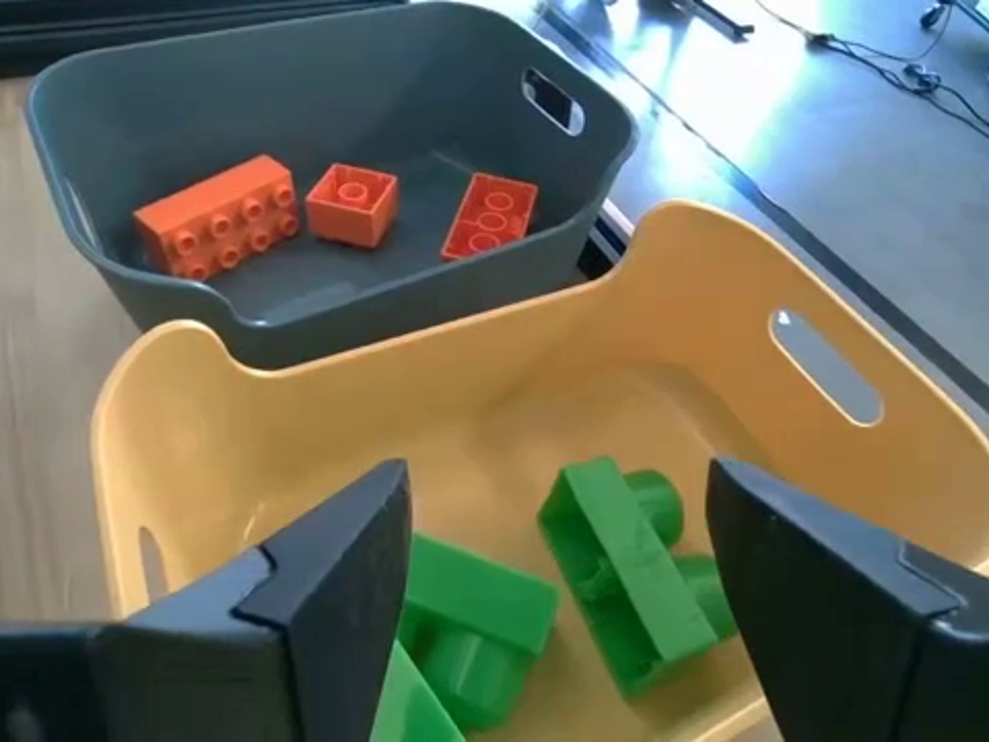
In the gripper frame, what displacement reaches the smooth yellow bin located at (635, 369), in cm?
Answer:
right 4.2 cm / down 3.6 cm / forward 15.5 cm
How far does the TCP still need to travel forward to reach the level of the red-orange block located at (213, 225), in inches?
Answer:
approx. 7.1 in
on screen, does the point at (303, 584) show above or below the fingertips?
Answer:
below
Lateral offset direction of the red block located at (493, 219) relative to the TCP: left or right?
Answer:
left
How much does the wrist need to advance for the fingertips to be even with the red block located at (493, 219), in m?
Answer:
approx. 0.212 m
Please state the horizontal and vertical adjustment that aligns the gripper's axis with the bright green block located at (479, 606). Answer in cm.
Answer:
left 1.7 cm / down 6.6 cm
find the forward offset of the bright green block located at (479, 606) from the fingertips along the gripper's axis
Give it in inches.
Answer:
approx. 2.0 in
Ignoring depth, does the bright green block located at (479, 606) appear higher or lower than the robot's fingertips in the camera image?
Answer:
lower
